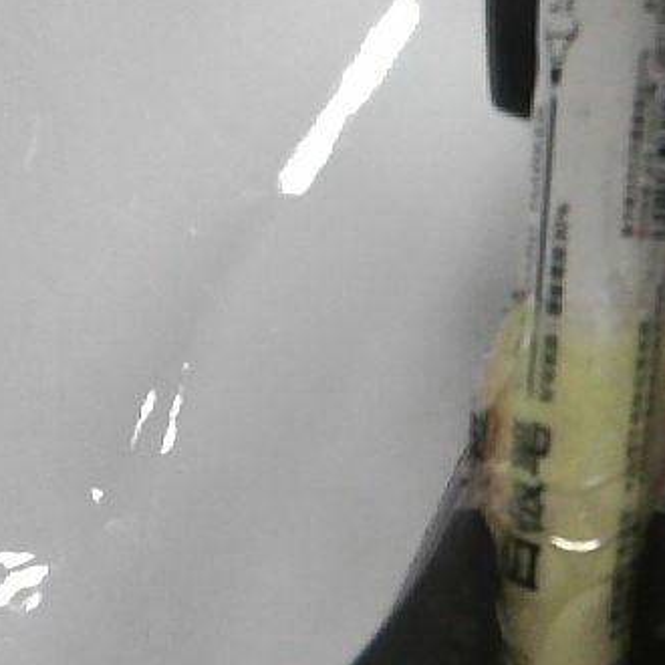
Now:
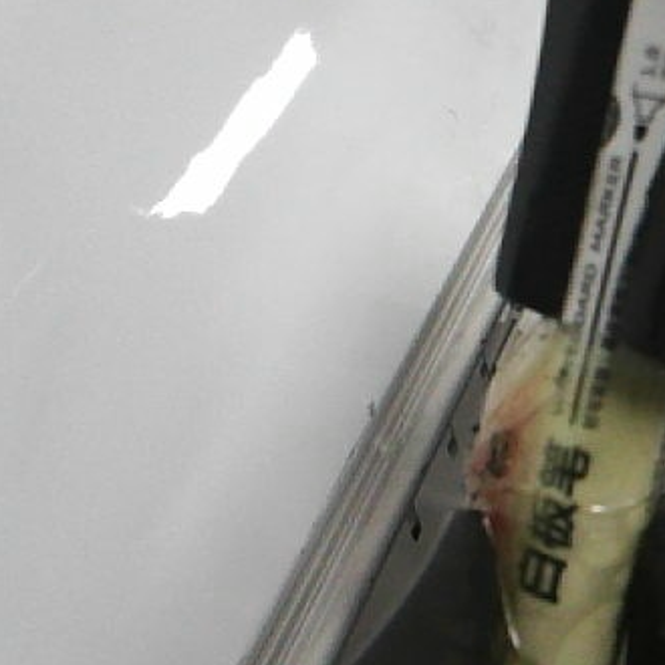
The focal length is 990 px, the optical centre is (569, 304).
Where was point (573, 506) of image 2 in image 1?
moved
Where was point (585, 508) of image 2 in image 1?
moved
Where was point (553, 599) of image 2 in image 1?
moved
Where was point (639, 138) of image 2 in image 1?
moved
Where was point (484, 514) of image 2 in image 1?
on the gripper
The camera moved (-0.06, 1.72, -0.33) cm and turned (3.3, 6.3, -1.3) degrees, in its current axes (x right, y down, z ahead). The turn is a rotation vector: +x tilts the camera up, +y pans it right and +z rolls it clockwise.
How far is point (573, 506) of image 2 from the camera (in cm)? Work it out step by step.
Same point in image 1: it moved, so can't triangulate
Depth by eye ≈ 10.7 cm
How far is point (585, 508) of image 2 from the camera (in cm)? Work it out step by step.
Same point in image 1: it moved, so can't triangulate
Depth by eye ≈ 10.7 cm
